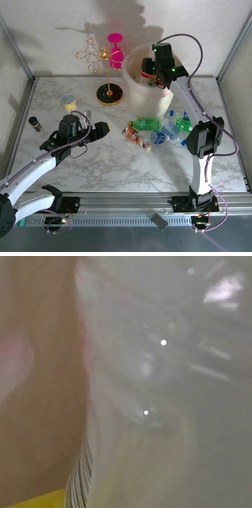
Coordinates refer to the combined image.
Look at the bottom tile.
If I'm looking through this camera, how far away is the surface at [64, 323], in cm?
15.5 cm
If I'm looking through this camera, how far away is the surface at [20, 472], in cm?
18.2 cm
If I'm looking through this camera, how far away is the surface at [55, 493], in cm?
9.0 cm
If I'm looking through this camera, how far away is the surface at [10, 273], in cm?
13.4 cm
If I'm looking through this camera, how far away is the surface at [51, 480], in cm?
20.0 cm
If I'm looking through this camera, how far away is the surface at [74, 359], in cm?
17.5 cm
